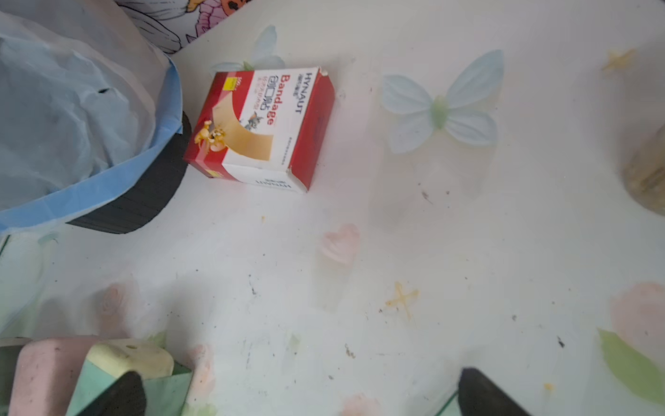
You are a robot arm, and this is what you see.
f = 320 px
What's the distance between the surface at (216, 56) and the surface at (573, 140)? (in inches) Measured in 3D, the distance from the surface at (216, 56) to the surface at (573, 140) is 15.9 in.
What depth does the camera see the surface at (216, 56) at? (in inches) Along the camera's viewing axis, the surface at (216, 56) is 16.5 in out.
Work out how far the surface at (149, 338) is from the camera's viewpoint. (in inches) The camera is separated from the surface at (149, 338) by 12.5 in.
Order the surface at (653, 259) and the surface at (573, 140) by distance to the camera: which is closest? The nearer to the camera, of the surface at (653, 259) and the surface at (573, 140), is the surface at (653, 259).
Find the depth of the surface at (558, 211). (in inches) Looking through the camera, the surface at (558, 211) is about 9.5 in away.
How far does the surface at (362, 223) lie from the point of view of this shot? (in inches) The camera's distance to the surface at (362, 223) comes out to 11.2 in.
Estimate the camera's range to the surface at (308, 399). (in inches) The picture puts the surface at (308, 399) at a depth of 9.9 in.
